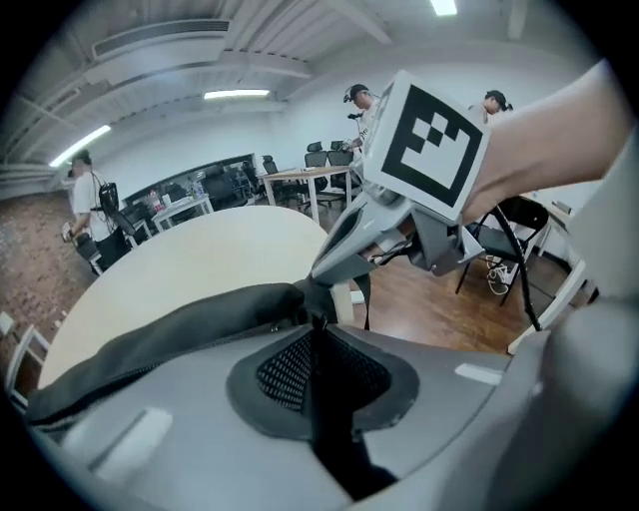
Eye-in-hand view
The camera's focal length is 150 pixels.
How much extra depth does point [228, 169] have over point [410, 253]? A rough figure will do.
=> about 3.3 metres
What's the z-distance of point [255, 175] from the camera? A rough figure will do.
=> about 3.4 metres
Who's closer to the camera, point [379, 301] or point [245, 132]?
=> point [379, 301]
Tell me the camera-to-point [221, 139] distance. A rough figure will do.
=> about 2.9 metres
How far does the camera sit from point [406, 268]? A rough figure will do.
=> about 1.3 metres
